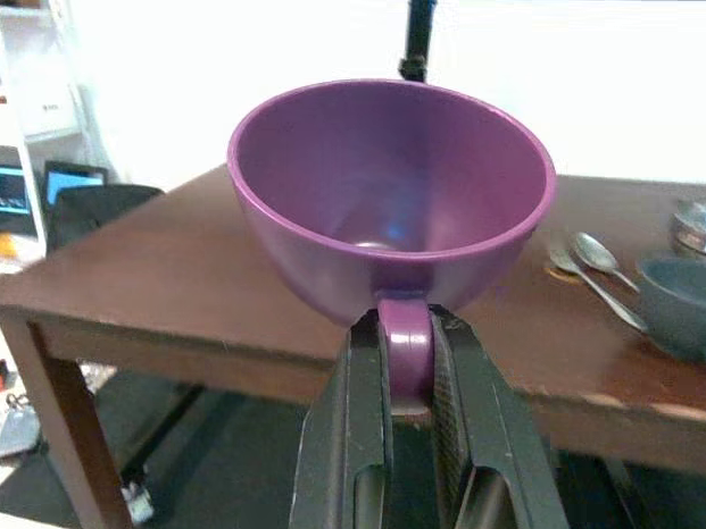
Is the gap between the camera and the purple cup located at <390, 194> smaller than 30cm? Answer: Yep
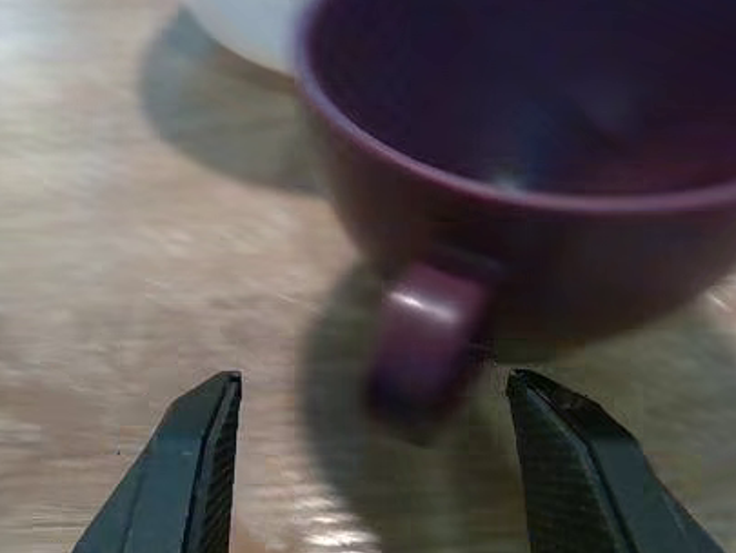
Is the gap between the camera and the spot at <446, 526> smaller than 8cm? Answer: Nope
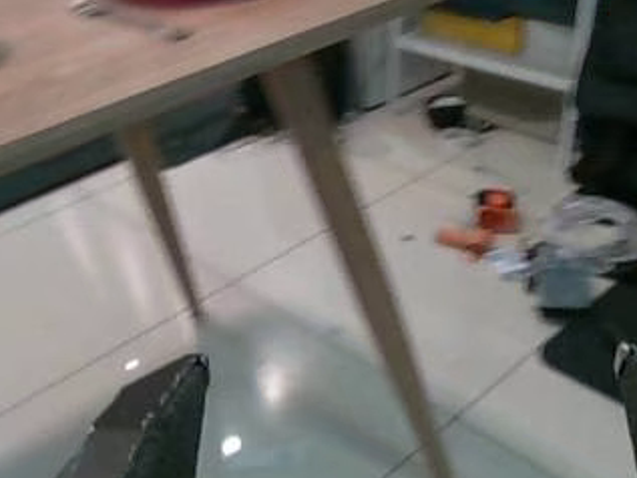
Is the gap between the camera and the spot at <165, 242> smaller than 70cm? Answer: Nope
